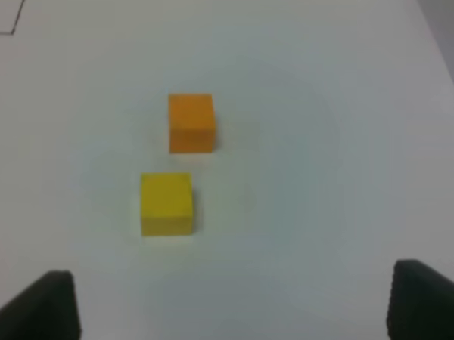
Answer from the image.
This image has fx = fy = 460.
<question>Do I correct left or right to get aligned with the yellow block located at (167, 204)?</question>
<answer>Left.</answer>
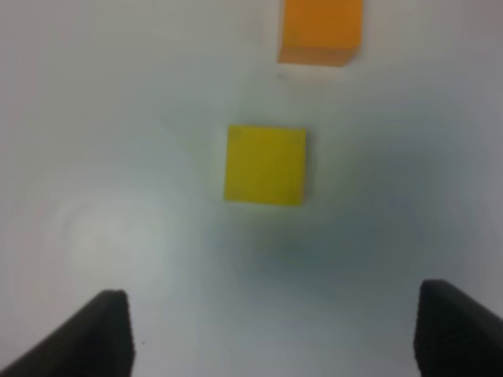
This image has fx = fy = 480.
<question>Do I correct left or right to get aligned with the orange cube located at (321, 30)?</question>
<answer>Right.</answer>
